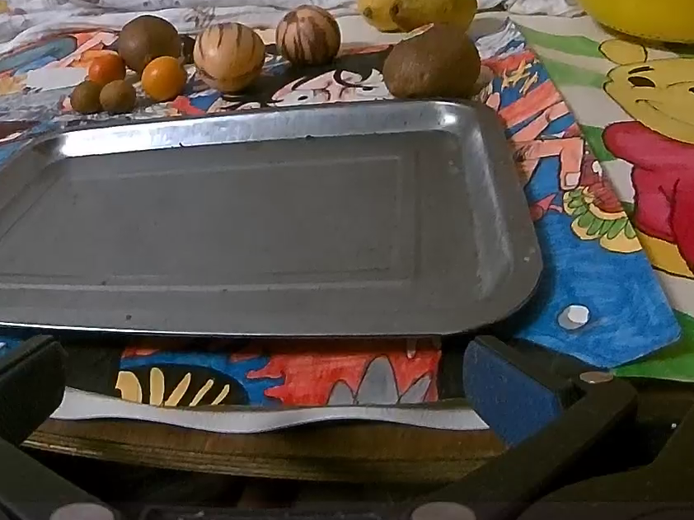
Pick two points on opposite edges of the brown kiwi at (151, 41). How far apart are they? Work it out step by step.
True span ≈ 5.6 cm
Endpoints: (118, 52), (178, 34)
Apparent span = √((178 - 118)² + (52 - 34)²) = 63 px
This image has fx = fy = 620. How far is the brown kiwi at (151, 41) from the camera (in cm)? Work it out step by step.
Distance = focal length × true span / apparent span = 620 × 5.6 / 63 = 55.1 cm
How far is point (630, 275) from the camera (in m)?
0.180
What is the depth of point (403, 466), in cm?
16.5
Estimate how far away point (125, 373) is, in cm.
21.3
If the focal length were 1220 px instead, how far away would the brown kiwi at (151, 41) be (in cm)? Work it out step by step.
Distance = focal length × true span / apparent span = 1220 × 5.6 / 63 = 108.4 cm
